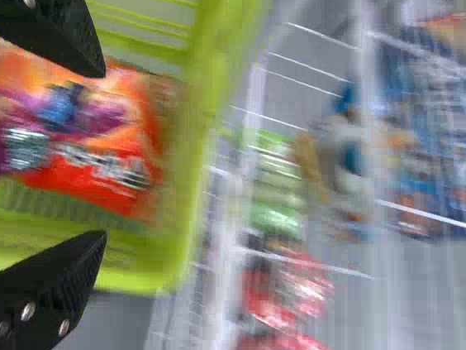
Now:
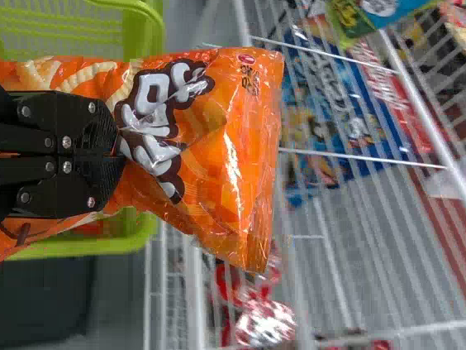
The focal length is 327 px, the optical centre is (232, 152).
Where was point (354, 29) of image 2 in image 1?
out of view
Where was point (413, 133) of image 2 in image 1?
out of view
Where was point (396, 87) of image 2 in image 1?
out of view
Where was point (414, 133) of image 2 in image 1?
out of view
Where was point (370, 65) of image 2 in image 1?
out of view
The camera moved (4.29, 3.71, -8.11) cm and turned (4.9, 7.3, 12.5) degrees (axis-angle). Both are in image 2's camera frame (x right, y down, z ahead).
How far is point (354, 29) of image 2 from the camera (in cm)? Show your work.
Same point in image 1: out of view, so can't triangulate
Depth by eye ≈ 43.8 cm
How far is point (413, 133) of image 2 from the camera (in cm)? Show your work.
Same point in image 1: out of view, so can't triangulate
Depth by eye ≈ 43.2 cm
